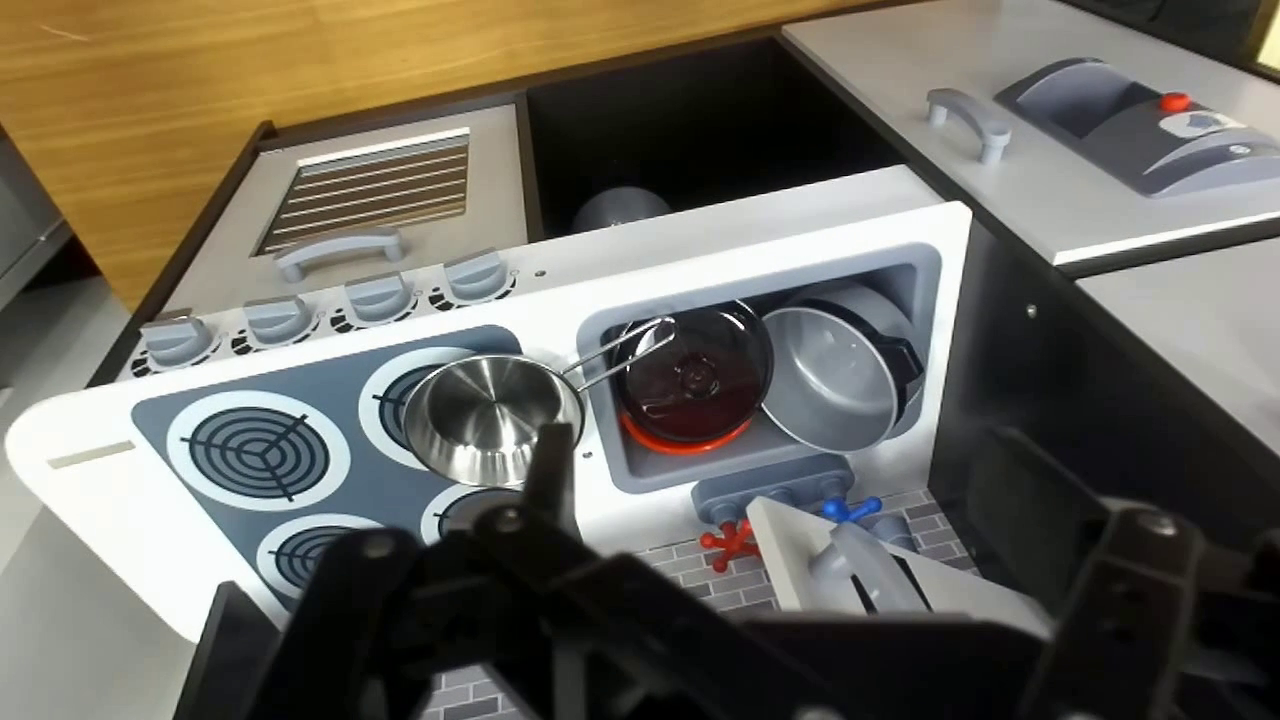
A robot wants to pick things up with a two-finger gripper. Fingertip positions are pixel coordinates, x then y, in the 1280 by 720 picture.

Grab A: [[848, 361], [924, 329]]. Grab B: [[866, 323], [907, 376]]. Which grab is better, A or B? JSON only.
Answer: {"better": "A", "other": "slips"}

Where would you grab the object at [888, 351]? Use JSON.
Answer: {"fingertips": [[844, 361], [924, 349]]}

